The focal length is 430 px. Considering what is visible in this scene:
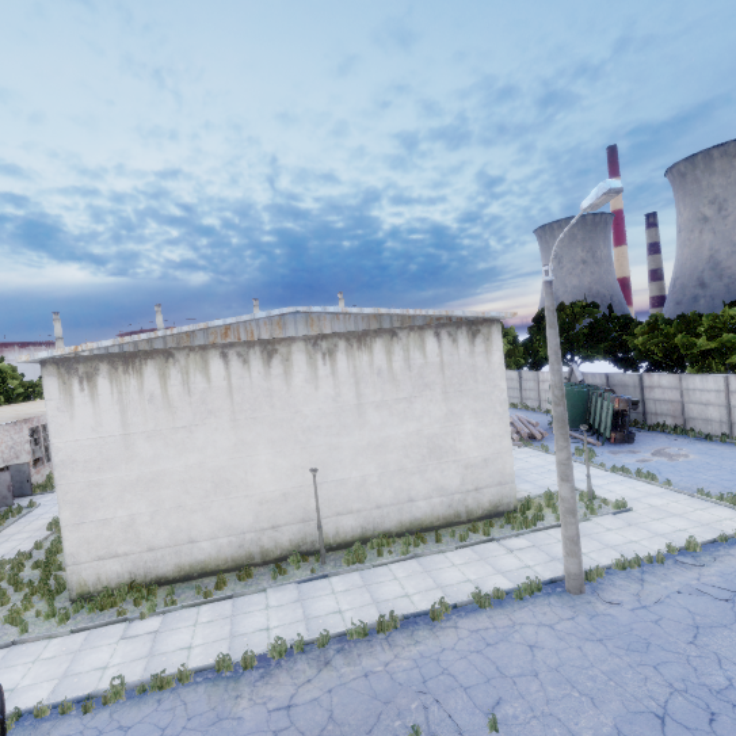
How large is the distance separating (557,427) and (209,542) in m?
11.9

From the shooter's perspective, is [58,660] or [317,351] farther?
[317,351]

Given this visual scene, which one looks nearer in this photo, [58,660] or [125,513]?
[58,660]

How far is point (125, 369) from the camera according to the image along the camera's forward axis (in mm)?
14095

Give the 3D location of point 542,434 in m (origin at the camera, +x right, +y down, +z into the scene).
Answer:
(11.68, 4.52, 29.55)

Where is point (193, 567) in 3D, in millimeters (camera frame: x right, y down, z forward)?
(-6032, 6872, 14674)

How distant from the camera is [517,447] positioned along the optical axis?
2846cm

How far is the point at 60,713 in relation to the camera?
9.11 metres

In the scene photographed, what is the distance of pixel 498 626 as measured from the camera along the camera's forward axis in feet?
35.9

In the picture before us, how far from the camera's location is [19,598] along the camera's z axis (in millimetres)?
14447

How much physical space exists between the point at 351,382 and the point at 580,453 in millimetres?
16154

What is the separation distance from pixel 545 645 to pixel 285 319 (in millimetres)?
12024

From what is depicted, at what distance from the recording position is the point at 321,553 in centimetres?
1495

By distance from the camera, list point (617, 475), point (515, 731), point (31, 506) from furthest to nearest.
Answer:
point (31, 506)
point (617, 475)
point (515, 731)

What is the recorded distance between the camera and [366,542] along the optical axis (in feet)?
53.4

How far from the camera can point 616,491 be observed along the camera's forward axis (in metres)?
19.4

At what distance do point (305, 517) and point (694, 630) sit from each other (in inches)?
442

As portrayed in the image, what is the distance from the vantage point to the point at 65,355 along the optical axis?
13639 millimetres

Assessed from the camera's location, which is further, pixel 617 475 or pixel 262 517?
pixel 617 475

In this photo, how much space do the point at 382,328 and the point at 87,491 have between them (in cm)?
1144

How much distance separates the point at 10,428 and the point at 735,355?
46.5m

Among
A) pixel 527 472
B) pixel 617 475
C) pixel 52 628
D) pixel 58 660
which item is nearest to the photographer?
pixel 58 660

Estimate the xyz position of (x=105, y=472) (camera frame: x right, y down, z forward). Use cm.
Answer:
(-867, 346, 1395)
